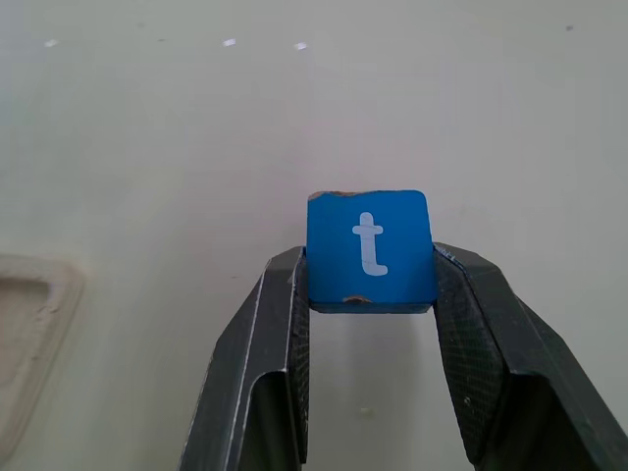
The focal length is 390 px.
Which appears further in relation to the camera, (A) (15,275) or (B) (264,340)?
(A) (15,275)

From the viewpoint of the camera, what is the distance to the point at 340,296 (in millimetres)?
92

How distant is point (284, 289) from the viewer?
0.08 meters

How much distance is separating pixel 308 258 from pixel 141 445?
0.07 m

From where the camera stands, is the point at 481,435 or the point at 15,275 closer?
the point at 481,435

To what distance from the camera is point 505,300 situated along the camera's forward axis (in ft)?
0.23

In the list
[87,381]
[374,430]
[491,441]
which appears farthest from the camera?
[87,381]

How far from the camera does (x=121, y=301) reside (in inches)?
4.81

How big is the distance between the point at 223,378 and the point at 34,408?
0.276 ft

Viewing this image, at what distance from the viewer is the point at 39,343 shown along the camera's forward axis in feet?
0.38

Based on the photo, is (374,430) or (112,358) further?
(112,358)

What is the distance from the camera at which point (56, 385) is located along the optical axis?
111 mm

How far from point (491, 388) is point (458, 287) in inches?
0.80

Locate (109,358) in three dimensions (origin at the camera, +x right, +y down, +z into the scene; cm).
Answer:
(-5.9, 3.7, 11.4)

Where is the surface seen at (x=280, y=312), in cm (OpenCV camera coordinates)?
(-0.5, 1.4, 7.1)

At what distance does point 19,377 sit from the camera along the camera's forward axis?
11.1 cm

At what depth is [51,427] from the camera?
106 millimetres

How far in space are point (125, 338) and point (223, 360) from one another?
0.225 ft

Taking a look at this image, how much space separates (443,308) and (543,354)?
0.088 feet

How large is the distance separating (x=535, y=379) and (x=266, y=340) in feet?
0.14

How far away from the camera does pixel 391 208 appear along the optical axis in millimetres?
105

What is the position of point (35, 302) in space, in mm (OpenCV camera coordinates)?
(-86, 21, 121)

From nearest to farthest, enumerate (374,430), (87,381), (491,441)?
(491,441) < (374,430) < (87,381)
